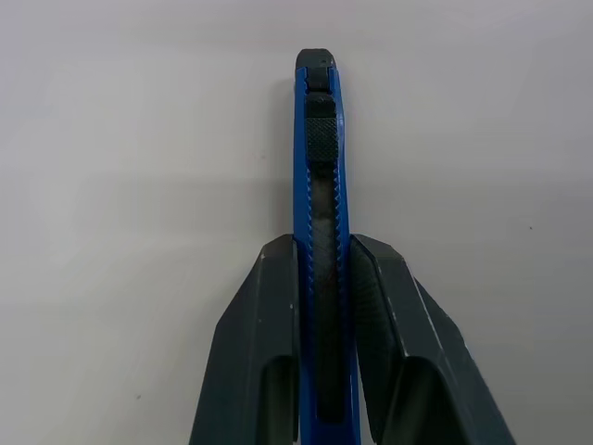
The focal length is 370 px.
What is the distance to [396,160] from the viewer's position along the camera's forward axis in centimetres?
11.8

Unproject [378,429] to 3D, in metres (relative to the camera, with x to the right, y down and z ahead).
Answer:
(0.015, 0.038, 0.067)

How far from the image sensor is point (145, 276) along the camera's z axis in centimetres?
10.6

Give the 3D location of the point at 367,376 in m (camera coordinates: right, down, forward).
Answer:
(0.014, 0.030, 0.072)

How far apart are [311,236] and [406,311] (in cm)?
3.4

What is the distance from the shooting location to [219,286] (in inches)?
4.12

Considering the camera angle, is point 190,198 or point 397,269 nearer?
point 397,269

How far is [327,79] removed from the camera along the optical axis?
0.109 m

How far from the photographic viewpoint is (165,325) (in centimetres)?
10.1

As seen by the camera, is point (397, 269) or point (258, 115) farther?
point (258, 115)

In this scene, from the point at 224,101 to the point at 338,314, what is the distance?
0.084 m

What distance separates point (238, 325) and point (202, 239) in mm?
50

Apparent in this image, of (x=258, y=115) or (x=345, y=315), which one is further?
(x=258, y=115)

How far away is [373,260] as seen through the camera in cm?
7.6

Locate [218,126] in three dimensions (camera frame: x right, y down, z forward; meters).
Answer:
(-0.026, -0.033, 0.123)

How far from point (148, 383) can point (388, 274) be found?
0.229 feet

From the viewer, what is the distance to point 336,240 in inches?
3.60

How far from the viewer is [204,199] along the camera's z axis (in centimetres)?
11.4

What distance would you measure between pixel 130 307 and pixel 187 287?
17mm

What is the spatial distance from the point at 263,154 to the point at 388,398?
0.082m

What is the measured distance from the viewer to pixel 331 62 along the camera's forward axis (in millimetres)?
112
